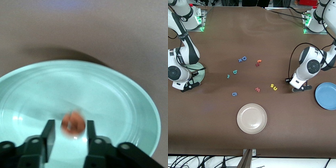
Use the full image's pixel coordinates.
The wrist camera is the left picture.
Lining the jaws up with the green plate at 12,96 requires a translation of 6 centimeters left and 4 centimeters up.
To face the orange letter at 73,125 head-on, the hand should translate 0 centimeters right and 1 centimeter up.
From the lens, the green plate at 12,96 is about 16 centimeters away.
